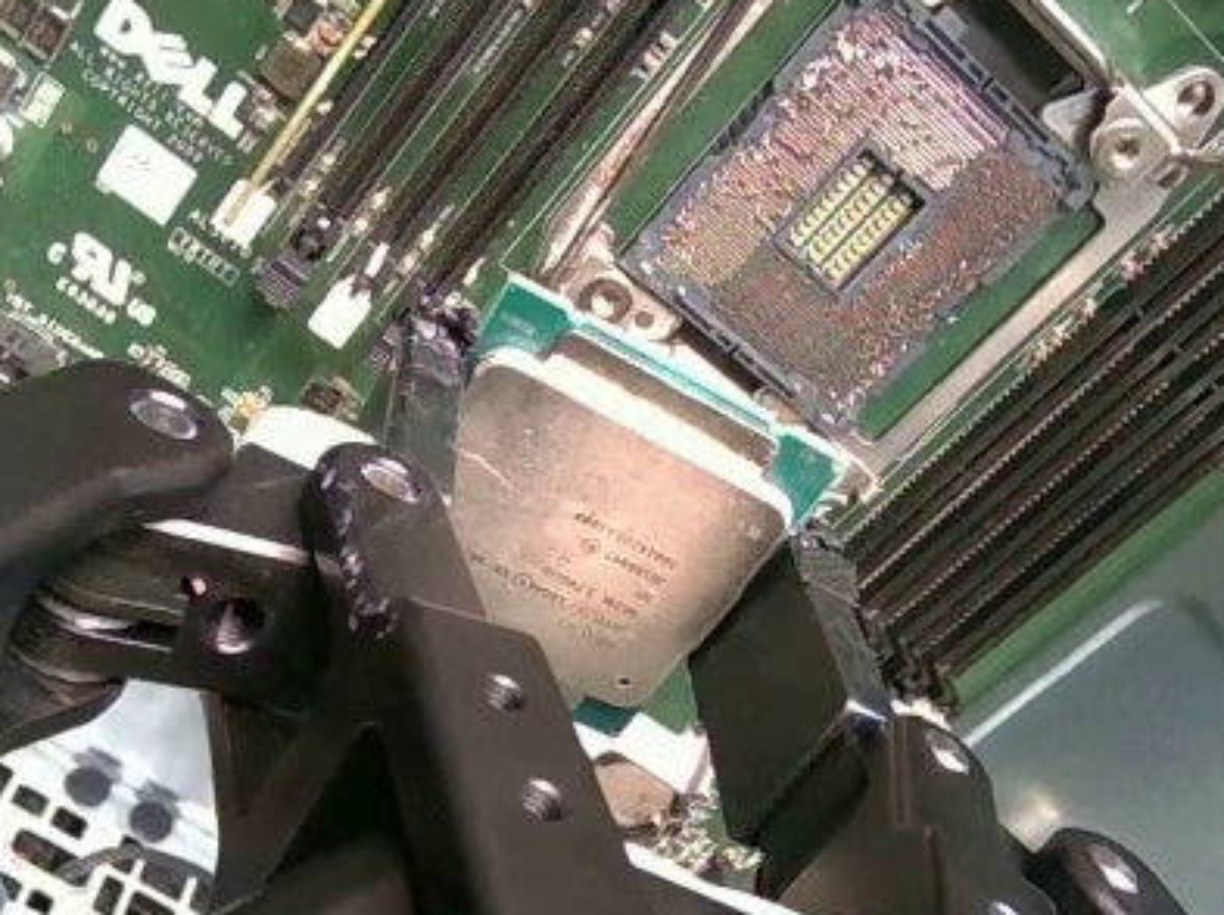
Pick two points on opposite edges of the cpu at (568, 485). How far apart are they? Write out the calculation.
Actual span ≈ 4.0 cm
Edge pixels: (460, 418), (739, 593)
Apparent span = √((739 − 460)² + (593 − 418)²) = 329 px
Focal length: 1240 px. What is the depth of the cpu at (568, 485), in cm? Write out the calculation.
Distance from the camera = focal length × actual span / apparent span = 1240 × 4.0 / 329 = 15.1 cm
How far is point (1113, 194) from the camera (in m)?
0.198
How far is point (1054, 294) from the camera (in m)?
0.207
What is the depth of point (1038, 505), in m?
0.225
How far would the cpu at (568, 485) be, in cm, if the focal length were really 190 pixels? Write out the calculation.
Distance from the camera = focal length × actual span / apparent span = 190 × 4.0 / 329 = 2.3 cm
